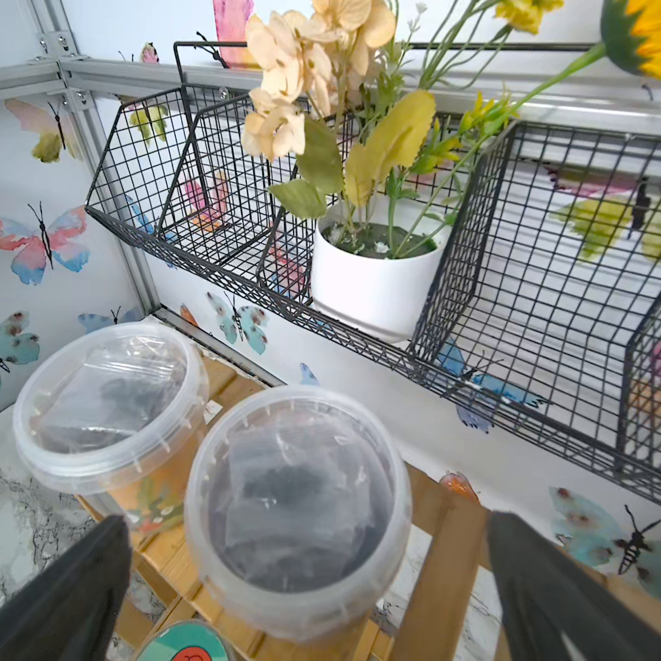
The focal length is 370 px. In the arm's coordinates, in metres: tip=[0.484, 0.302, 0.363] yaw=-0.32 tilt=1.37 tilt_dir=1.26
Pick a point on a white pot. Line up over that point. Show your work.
White pot: pixel (372, 292)
Spot straight below the gripper: (302, 556)
Gap right in the picture ≈ 0.042 m
Gap up in the picture ≈ 0.147 m
Picture right, in the arm's axes = (cos(yaw), sin(yaw)) = (cos(-0.32), sin(-0.32)) = (0.949, -0.315)
Picture up, in the arm's axes = (-sin(yaw), cos(yaw)) = (0.315, 0.949)
Move = gap right × picture right + gap up × picture up = 0.042 × (0.949, -0.315) + 0.147 × (0.315, 0.949) = (0.086, 0.126) m
Target = tip + move = (0.484, 0.302) + (0.086, 0.126) = (0.570, 0.428) m
Distance to move = √(0.086² + 0.126²) = 0.153 m
Lined up to begin with (within 0.02 m)? 0.153 ≥ 0.02, so no
